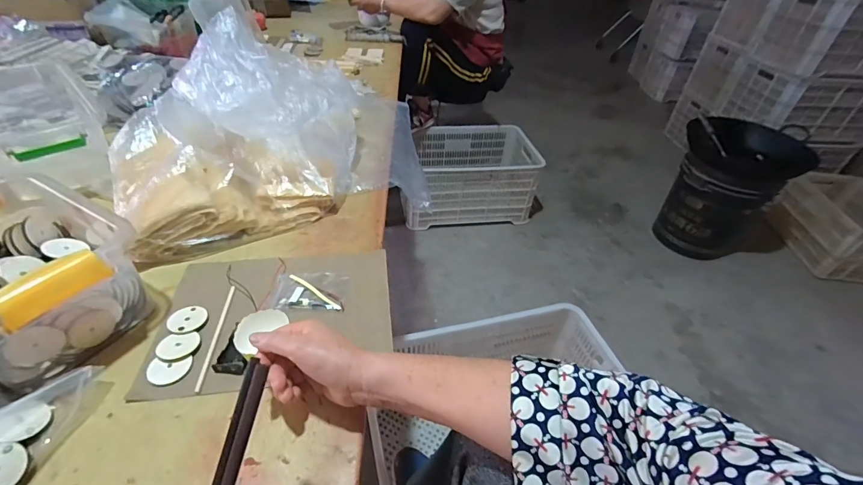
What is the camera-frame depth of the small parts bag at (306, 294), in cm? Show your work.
Edge pixels: (275, 288), (348, 291)
Actual size across the view ≈ 10.0 cm
Size in the image = √((348 − 275)² + (291 − 288)²) = 73 px
Focal length ≈ 380 px
Distance from the camera = focal length × actual size ÷ size in the image = 380 × 10.0 ÷ 73 = 52.1 cm
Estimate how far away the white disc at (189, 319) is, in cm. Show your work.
Edge pixels: (165, 326), (208, 313)
Actual size across the view ≈ 5.5 cm
Size in the image = √((208 − 165)² + (326 − 313)²) = 45 px
Distance from the camera = focal length × actual size ÷ size in the image = 380 × 5.5 ÷ 45 = 46.4 cm
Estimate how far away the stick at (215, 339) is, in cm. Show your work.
Edge pixels: (234, 285), (196, 393)
Actual size across the view ≈ 13.9 cm
Size in the image = √((234 − 196)² + (393 − 285)²) = 114 px
Distance from the camera = focal length × actual size ÷ size in the image = 380 × 13.9 ÷ 114 = 46.3 cm
